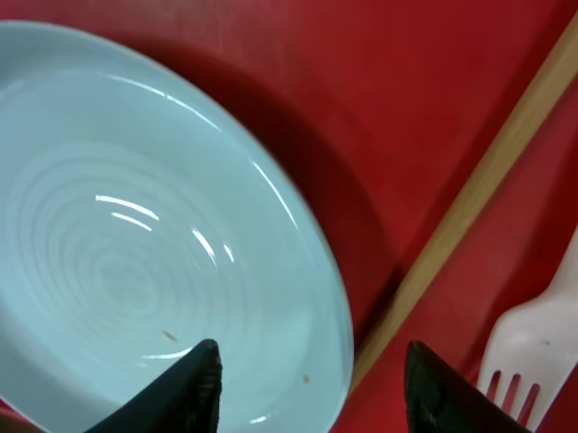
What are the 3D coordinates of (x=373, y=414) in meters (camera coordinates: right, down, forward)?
(0.034, 0.079, 0.154)

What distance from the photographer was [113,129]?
4.96 inches

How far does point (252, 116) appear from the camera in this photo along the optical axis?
0.12m

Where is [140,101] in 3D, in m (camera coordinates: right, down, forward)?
(-0.044, -0.034, 0.118)

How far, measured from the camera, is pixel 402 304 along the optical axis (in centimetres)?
12.8

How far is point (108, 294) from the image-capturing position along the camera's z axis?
0.16 meters

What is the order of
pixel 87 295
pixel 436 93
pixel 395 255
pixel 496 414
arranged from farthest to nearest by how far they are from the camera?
pixel 87 295 → pixel 395 255 → pixel 436 93 → pixel 496 414

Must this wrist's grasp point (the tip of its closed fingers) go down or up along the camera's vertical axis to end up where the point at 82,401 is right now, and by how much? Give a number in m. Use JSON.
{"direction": "down", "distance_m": 0.055}

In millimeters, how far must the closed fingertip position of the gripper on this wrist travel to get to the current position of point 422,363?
28

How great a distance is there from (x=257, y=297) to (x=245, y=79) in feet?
0.24

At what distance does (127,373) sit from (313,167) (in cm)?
13.3

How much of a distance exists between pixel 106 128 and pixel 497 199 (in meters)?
0.12

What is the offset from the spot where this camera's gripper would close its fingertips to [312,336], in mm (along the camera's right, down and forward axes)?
(3, 8, 44)

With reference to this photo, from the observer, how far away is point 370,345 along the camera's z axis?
13.7 centimetres

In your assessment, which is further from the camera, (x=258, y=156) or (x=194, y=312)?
(x=194, y=312)

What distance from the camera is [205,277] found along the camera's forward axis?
5.59 inches

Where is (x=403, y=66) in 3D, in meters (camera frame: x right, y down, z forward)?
(0.030, -0.039, 0.101)

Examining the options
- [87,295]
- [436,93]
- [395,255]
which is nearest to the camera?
[436,93]

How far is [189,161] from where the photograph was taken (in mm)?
123

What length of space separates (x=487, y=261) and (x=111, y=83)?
0.12 meters

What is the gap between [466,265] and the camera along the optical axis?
0.384 feet

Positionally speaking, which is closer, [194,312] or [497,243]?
[497,243]

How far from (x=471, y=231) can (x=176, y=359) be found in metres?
0.13

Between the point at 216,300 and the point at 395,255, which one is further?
the point at 216,300

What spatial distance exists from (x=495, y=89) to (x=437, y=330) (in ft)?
0.26

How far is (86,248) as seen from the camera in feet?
0.51

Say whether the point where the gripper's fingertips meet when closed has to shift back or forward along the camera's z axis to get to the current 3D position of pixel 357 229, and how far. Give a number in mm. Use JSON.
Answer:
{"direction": "forward", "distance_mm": 29}
